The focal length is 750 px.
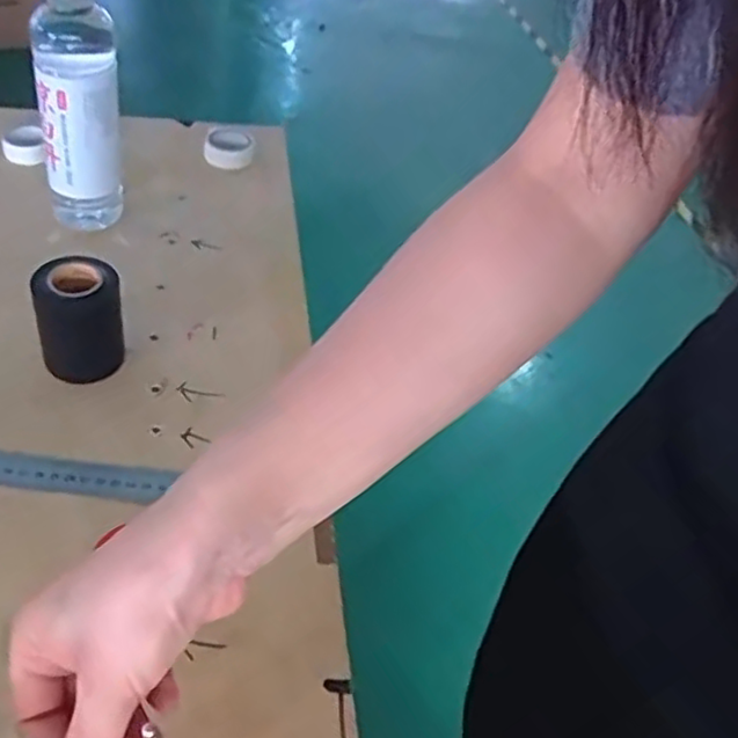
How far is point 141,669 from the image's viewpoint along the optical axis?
263mm

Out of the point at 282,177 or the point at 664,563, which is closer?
the point at 664,563

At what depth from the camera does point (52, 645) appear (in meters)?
0.276

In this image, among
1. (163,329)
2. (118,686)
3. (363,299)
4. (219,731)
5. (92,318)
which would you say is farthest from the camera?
(163,329)

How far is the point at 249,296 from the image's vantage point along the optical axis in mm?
632

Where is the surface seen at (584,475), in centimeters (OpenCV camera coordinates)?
(15.6, 8.0, 58.8)

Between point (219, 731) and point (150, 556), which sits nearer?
point (150, 556)

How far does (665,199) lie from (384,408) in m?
0.155

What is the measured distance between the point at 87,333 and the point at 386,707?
32.8 centimetres

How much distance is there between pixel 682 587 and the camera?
1.757ft

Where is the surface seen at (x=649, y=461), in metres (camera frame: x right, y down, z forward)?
(0.192, 0.066, 0.562)

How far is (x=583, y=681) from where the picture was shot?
0.526 m

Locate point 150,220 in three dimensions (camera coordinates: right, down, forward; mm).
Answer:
(-206, -138, 683)

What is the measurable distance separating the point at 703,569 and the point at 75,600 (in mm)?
425

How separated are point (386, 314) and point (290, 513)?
0.095 metres

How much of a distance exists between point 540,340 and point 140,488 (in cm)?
27.0

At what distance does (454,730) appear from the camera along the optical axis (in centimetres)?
51.9

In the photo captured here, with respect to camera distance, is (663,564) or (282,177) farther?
(282,177)

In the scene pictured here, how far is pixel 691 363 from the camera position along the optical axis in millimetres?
570

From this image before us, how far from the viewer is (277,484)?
0.289 metres

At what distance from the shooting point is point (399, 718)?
1.686ft

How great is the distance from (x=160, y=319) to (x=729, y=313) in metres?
0.412

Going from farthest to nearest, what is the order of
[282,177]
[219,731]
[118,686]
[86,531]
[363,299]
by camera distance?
[282,177] → [86,531] → [219,731] → [363,299] → [118,686]
